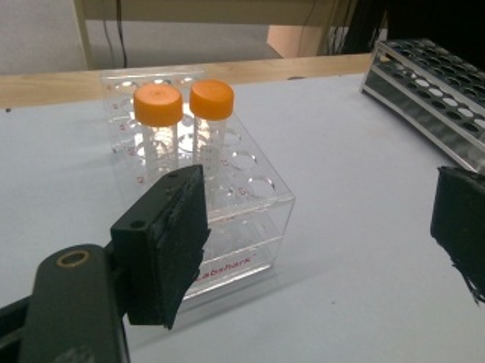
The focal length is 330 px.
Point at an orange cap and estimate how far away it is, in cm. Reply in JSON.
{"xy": [211, 93], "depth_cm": 15.4}
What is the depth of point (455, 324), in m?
0.228
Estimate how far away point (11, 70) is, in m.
1.488
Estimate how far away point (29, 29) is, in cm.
179.3
